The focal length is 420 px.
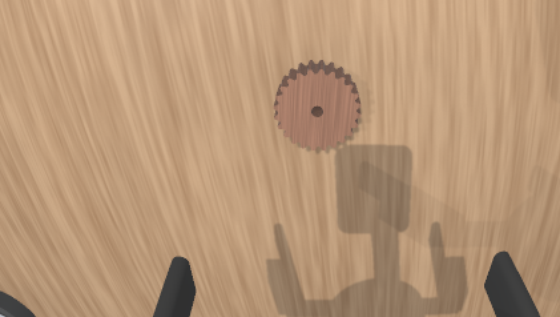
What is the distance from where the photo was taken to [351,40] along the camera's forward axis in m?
0.204

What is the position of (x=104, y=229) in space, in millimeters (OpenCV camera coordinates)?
(-124, 48, 277)

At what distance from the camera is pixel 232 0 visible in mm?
200

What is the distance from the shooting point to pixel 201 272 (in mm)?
287

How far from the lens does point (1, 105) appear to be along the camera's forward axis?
23.7 cm

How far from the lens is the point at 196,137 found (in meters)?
0.238

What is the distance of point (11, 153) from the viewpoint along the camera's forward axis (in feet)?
0.833

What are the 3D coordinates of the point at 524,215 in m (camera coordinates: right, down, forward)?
(0.159, 0.033, 0.241)

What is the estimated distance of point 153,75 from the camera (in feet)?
0.728

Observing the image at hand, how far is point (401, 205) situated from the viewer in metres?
0.247

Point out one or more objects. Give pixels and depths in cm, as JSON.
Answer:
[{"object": "gear", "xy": [317, 93], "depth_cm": 20.0}]
